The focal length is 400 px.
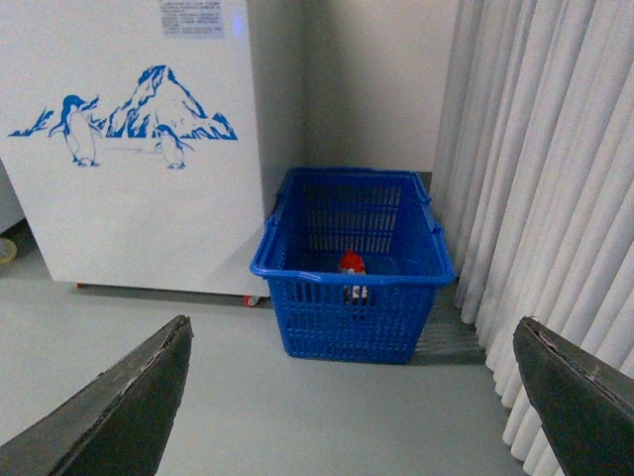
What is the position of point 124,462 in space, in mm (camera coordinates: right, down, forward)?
(-36, 41, 73)

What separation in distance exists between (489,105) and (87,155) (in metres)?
0.75

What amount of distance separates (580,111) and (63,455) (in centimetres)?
57.4

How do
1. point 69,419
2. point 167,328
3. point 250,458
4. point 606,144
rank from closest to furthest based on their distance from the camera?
point 69,419, point 167,328, point 606,144, point 250,458

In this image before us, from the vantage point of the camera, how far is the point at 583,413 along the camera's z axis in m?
0.08

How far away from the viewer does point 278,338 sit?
0.87m

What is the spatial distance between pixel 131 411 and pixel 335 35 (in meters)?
1.09

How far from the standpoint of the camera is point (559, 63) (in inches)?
19.41

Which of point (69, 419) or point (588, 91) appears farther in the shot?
point (588, 91)

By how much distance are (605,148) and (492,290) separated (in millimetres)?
364

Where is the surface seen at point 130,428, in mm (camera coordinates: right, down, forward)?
(-35, 35, 74)

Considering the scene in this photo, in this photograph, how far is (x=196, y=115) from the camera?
0.69 metres

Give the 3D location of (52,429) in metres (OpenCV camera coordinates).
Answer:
(-0.044, 0.031, 0.065)

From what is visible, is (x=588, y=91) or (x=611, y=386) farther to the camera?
(x=588, y=91)

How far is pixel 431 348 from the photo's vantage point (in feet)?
2.77

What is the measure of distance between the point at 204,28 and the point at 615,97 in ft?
1.84

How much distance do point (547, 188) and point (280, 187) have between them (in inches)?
21.06

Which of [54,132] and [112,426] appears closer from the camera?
[112,426]

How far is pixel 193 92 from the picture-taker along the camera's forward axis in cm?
66.6

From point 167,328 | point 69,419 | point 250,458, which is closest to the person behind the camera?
point 69,419

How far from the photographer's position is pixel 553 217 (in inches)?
21.01

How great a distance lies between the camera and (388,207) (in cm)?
103.3

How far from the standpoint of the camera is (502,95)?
0.66 metres
